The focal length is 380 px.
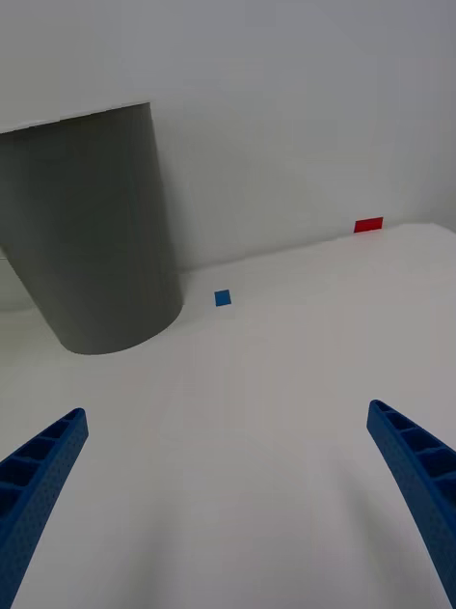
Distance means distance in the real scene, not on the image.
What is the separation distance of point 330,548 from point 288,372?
0.149 m

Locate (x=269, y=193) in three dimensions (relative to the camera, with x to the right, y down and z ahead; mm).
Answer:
(58, -155, 528)

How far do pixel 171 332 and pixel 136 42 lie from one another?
1.068 feet

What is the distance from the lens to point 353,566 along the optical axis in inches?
7.67

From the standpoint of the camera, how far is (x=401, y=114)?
1.644ft

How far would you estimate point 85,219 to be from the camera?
33.4 centimetres

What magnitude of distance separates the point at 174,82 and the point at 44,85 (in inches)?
5.78

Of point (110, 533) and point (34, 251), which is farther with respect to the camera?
point (34, 251)

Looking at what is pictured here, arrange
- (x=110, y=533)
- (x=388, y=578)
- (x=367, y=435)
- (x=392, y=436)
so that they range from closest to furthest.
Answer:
(x=392, y=436) < (x=388, y=578) < (x=110, y=533) < (x=367, y=435)

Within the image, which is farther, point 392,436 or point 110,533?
point 110,533

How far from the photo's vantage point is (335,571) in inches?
7.64

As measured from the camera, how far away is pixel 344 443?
0.260 metres

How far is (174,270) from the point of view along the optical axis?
0.446 meters

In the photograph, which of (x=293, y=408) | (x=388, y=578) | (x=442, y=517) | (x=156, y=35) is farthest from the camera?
(x=156, y=35)

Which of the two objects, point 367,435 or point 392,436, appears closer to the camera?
point 392,436

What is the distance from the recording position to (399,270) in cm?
45.5

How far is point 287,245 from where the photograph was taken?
0.572 m

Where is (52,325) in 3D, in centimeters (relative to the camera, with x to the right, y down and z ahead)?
(-19.3, 2.3, 41.3)

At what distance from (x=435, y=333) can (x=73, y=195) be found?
34.3 cm

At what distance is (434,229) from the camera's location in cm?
54.4

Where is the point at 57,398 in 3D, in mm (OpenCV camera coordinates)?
(-163, 90, 360)

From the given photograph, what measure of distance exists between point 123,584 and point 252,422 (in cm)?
13.1

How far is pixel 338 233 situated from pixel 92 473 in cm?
46.4
